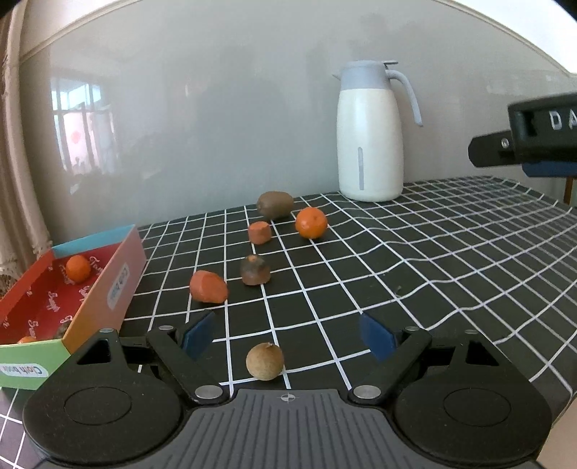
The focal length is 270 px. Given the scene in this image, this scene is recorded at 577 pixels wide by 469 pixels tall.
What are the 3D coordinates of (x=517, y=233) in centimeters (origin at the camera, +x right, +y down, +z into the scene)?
(35.9, -2.6, 31.1)

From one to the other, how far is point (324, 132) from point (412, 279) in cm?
39.4

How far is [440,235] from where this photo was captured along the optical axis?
0.338m

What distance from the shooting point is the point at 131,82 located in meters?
0.406

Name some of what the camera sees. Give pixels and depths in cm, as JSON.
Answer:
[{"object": "round brown fruit", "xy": [264, 362], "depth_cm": 16.5}, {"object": "tangerine", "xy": [78, 268], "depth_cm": 29.4}, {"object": "kiwi", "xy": [275, 205], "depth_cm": 42.4}, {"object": "white jug", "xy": [370, 144], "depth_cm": 42.8}, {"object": "dark brown fruit", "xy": [255, 270], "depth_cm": 27.3}, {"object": "red box", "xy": [119, 285], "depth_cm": 24.1}]

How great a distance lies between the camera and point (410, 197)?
0.488 meters

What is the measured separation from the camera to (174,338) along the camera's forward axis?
9.5 centimetres

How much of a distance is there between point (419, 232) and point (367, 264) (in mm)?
119

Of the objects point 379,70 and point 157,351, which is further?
point 379,70

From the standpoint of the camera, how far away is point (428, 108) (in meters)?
0.535

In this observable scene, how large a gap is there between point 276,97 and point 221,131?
0.130m

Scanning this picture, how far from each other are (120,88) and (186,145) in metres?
0.208

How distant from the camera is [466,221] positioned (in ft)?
1.210

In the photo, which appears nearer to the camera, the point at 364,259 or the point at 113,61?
the point at 364,259

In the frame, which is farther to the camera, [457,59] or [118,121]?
[457,59]

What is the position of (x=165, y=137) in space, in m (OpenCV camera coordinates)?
(-0.250, -0.228, 0.473)

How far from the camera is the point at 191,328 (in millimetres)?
104

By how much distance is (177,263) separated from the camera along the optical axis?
1.121 ft
